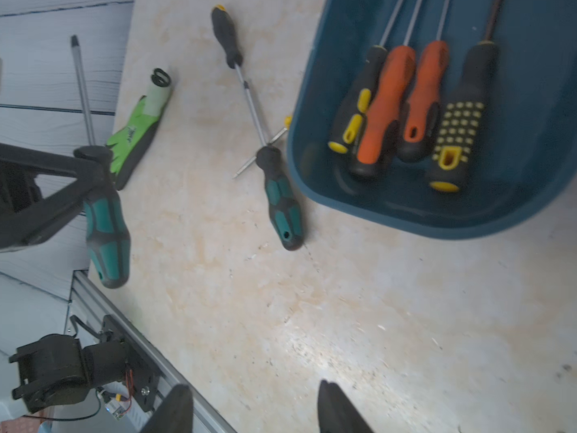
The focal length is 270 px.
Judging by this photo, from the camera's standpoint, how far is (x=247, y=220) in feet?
1.067

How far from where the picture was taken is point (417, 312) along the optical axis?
223mm

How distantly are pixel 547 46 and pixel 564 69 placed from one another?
0.061ft

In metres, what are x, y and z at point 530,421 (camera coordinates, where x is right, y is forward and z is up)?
(0.150, 0.184, -0.120)

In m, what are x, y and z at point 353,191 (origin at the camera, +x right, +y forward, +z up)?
(0.055, 0.251, 0.020)

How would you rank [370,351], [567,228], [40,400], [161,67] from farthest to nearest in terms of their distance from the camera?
1. [161,67]
2. [40,400]
3. [370,351]
4. [567,228]

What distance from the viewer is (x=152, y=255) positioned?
42.5 centimetres

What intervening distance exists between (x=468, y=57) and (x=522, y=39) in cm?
3.3

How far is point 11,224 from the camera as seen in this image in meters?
0.146

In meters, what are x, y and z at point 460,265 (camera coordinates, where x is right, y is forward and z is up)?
(0.123, 0.213, -0.034)

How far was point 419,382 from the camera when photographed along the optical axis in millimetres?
216

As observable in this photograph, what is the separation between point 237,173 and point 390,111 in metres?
0.183

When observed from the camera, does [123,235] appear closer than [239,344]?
Yes

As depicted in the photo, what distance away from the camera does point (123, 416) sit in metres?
0.423

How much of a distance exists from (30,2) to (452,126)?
720mm

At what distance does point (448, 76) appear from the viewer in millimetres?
229

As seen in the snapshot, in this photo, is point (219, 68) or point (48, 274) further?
point (48, 274)

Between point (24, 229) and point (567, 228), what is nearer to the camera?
point (24, 229)

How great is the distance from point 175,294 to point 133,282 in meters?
0.126

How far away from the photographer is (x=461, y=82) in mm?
206

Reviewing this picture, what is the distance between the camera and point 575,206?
0.188 m

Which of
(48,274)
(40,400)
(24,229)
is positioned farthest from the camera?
(48,274)

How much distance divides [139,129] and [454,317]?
0.491 m
